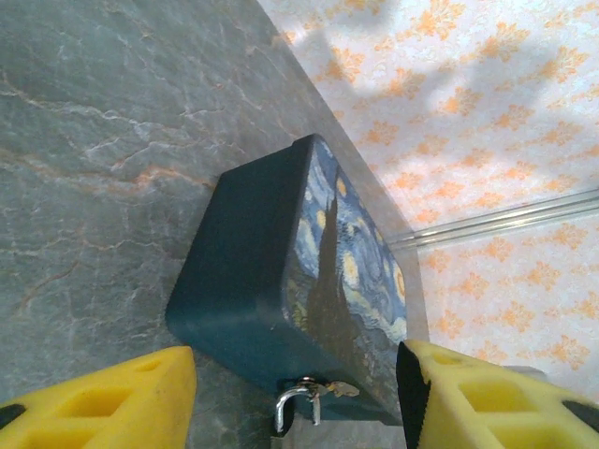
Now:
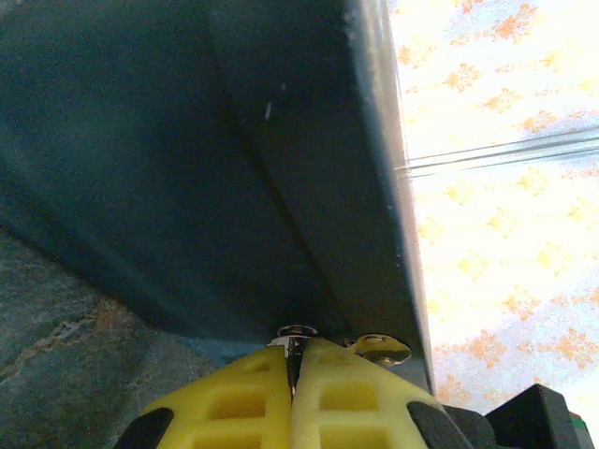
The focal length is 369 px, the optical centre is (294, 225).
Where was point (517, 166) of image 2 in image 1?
[551, 222]
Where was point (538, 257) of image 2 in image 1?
[582, 307]
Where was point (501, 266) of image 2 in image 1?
[545, 316]
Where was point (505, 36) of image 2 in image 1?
[504, 126]
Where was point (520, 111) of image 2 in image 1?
[540, 177]
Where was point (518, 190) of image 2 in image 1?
[555, 244]
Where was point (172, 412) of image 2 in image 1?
on the gripper
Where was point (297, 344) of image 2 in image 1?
on the gripper
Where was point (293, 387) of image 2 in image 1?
on the gripper
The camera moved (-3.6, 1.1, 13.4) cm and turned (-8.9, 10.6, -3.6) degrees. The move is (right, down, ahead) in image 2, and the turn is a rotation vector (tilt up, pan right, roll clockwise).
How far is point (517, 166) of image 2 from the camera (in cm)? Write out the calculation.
Match in image 1: (551, 222)
Lens distortion: small
Corrected for the turn = (551, 222) rotated by (8.9, -10.6, 3.6) degrees = (464, 180)
Shift in x = 464 - 517 = -53 px
Pixels from centre = 464 - 294 = 170 px
Depth = (focal length · move right - pixels from centre · move ahead) / shift = (369 · (-3.6) - 170 · 13.4) / (-53) = (-1328.4 - 2278) / (-53) = -3606.4 / (-53) = 68.0 cm
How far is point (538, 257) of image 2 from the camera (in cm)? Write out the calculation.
Match in image 1: (582, 307)
Lens distortion: small
Corrected for the turn = (582, 307) rotated by (8.9, -10.6, 3.6) degrees = (477, 256)
Shift in x = 477 - 538 = -61 px
Pixels from centre = 477 - 294 = 183 px
Depth = (focal length · move right - pixels from centre · move ahead) / shift = (369 · (-3.6) - 183 · 13.4) / (-61) = (-1328.4 - 2452.2) / (-61) = -3780.6 / (-61) = 62.0 cm
